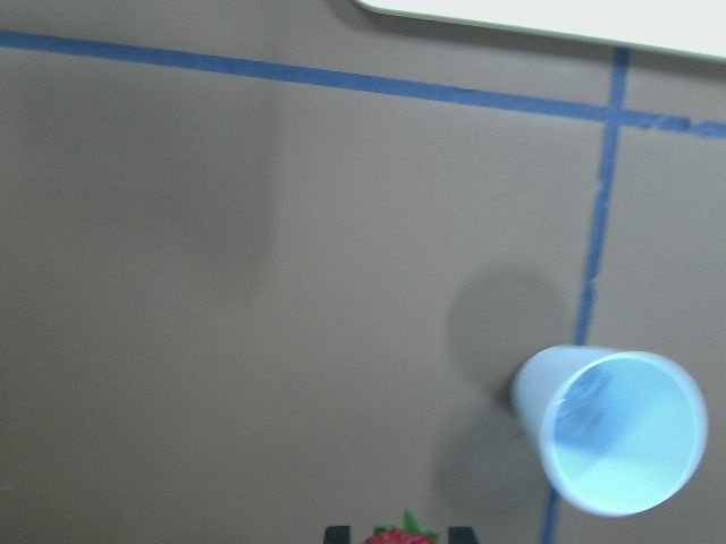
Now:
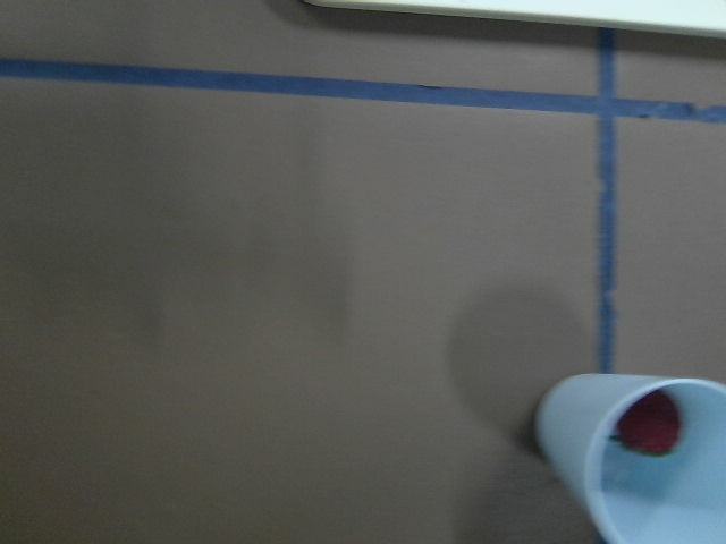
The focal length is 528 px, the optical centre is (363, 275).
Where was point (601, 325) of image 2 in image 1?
[582, 306]
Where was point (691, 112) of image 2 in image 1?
[687, 126]
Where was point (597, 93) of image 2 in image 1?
[607, 103]
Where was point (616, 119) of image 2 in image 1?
[621, 128]
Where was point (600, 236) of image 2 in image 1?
[592, 230]
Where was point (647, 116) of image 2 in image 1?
[648, 126]
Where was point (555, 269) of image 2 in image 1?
[549, 254]
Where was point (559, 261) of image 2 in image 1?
[553, 248]
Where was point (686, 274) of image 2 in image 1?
[661, 271]
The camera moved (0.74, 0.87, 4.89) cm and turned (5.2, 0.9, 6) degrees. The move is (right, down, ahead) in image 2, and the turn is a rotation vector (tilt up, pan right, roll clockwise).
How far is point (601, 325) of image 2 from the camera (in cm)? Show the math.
Match in image 1: (582, 306)
Lens distortion: small
With the camera's turn undone = (582, 306) rotated by (-5.2, -0.9, -6) degrees = (578, 331)
Shift in x = 578 − 601 = -23 px
Pixels from centre = 578 − 363 = 215 px
Depth = (focal length × move right − pixels from centre × move ahead) ÷ shift = (528 × 0.74 − 215 × 4.89) ÷ (-23) = (390.72 − 1051.35) ÷ (-23) = -660.63 ÷ (-23) = 28.7 cm
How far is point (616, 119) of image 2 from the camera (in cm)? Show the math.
Match in image 1: (621, 128)
Lens distortion: small
With the camera's turn undone = (621, 128) rotated by (-5.2, -0.9, -6) degrees = (591, 155)
Shift in y = 155 − 119 = 36 px
Pixels from centre = 155 − 275 = -120 px
Depth = (focal length × move down − pixels from centre × move ahead) ÷ shift = (528 × 0.87 − (-120) × 4.89) ÷ 36 = (459.36 − (-586.8)) ÷ 36 = 1046.16 ÷ 36 = 29.1 cm
